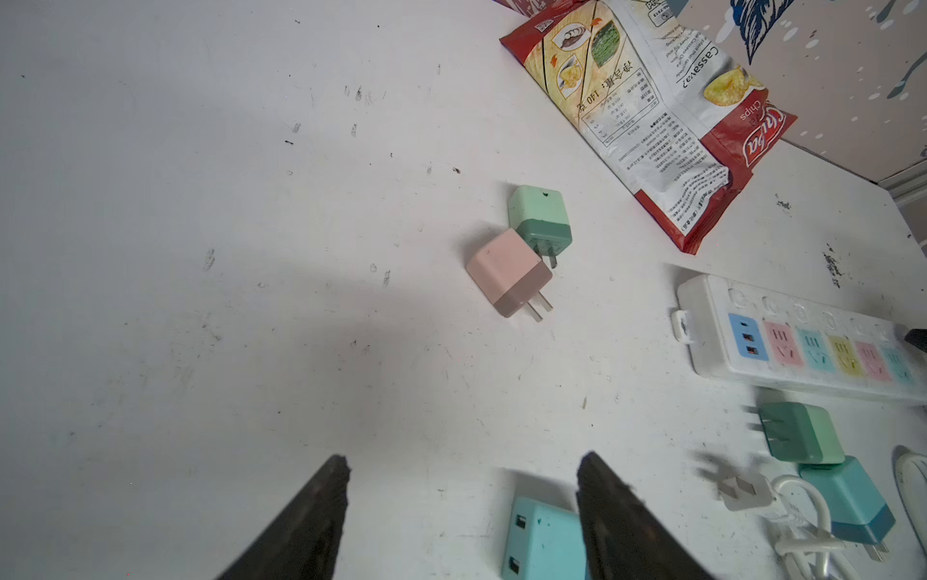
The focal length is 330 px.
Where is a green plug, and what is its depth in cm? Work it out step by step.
Location: (539, 220)
Edges: (515, 191), (569, 244)
Apparent size = √((569 - 515)² + (244 - 191)²) = 76 px
Physical size ≈ 5.6 cm
Depth = focal length × physical size / apparent size = 330 × 5.6 / 76 = 24.3 cm
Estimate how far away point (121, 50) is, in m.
0.214
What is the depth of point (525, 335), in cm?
23.3
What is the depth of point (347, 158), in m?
0.240
